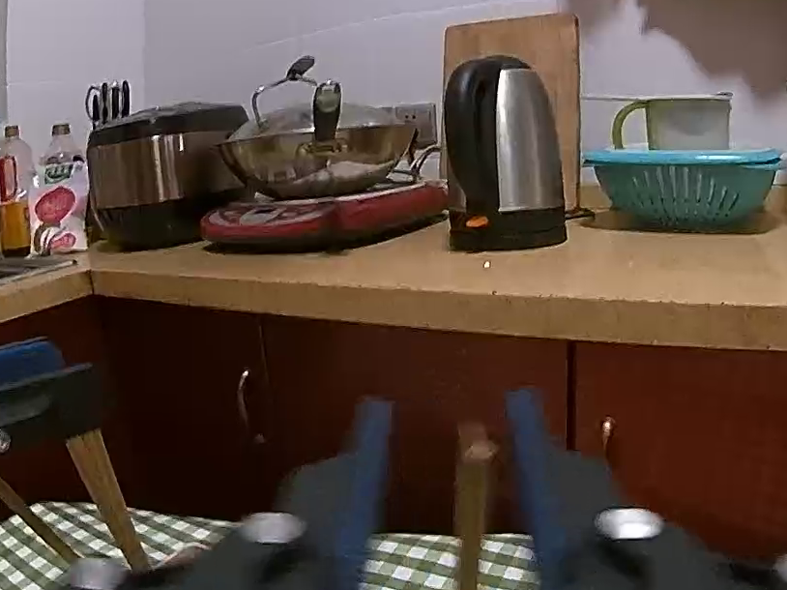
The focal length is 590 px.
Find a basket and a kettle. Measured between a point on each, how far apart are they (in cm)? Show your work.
Basket: pixel (664, 188), depth ≈ 72.7 cm
Kettle: pixel (498, 118), depth ≈ 66.9 cm
Offset across the image ≈ 23.3 cm
Depth offset = 72.7 - 66.9 = 5.8 cm
Distance = √(offset across the image² + depth offset²) = √(23.3² + 5.8²) = 24.0 cm
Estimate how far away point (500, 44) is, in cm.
102.6
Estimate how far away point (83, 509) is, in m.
0.507
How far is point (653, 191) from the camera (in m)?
0.742
